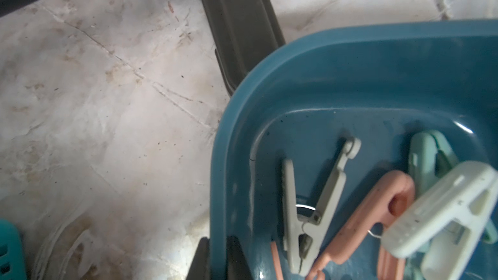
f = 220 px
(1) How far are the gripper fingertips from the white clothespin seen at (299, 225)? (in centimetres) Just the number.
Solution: 5.0
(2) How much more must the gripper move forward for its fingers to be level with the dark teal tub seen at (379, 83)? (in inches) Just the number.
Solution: 1.8
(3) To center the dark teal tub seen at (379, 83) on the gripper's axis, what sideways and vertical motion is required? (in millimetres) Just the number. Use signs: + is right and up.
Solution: 81, 56
